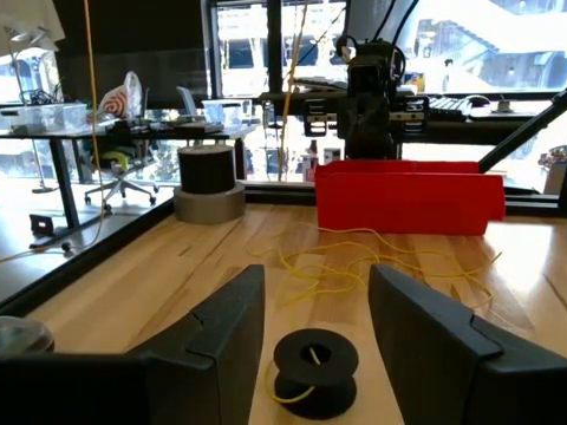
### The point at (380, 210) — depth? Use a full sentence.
The depth of the point at (380, 210) is 65.7 cm.

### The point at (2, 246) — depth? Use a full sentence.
The depth of the point at (2, 246) is 269.0 cm.

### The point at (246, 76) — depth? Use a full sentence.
The depth of the point at (246, 76) is 307.4 cm.

